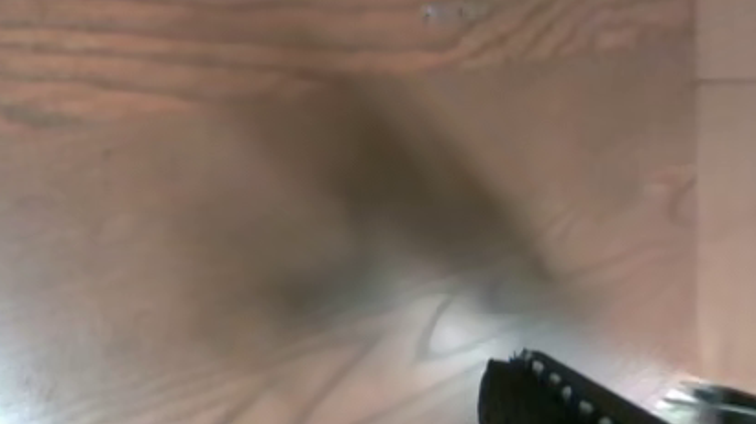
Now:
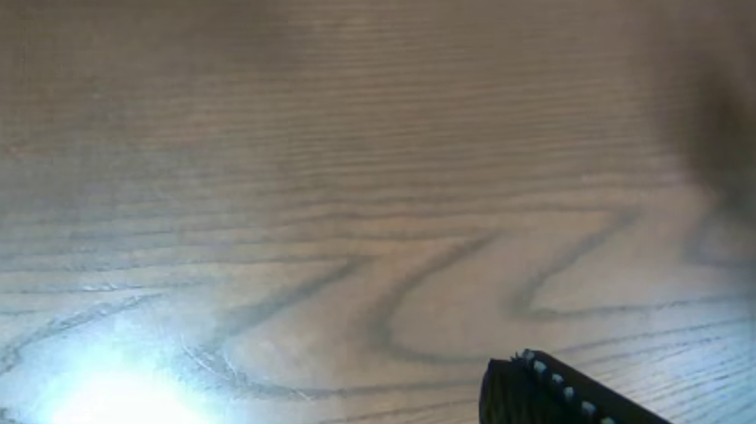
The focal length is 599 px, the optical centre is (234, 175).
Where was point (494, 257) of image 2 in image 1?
[262, 411]
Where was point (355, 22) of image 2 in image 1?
[112, 223]
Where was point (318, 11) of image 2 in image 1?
[72, 220]
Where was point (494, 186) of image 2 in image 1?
[258, 346]
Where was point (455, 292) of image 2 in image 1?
out of view
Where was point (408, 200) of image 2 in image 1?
[178, 384]
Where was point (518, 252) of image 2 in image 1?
[282, 399]
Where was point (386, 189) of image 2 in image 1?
[155, 379]
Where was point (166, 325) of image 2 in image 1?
out of view
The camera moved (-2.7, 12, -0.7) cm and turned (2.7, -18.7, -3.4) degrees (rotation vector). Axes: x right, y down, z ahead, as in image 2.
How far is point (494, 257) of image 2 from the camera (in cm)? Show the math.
In image 1: (262, 411)
Lens distortion: small
Corrected for the turn = (262, 411) rotated by (-2.7, 18.7, 3.4) degrees = (454, 470)
Shift in y = 470 − 257 = 213 px
Pixels from centre = 470 − 175 = 295 px
Depth = (focal length × move down − pixels from centre × move ahead) / shift = (599 × 12 − 295 × (-0.7)) / 213 = (7188 − (-206.5)) / 213 = 7394.5 / 213 = 34.7 cm
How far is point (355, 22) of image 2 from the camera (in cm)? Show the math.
In image 1: (112, 223)
Lens distortion: small
Corrected for the turn = (112, 223) rotated by (-2.7, 18.7, 3.4) degrees = (306, 249)
Shift in y = 249 − 22 = 227 px
Pixels from centre = 249 − 175 = 74 px
Depth = (focal length × move down − pixels from centre × move ahead) / shift = (599 × 12 − 74 × (-0.7)) / 227 = (7188 − (-51.8)) / 227 = 7239.8 / 227 = 31.9 cm
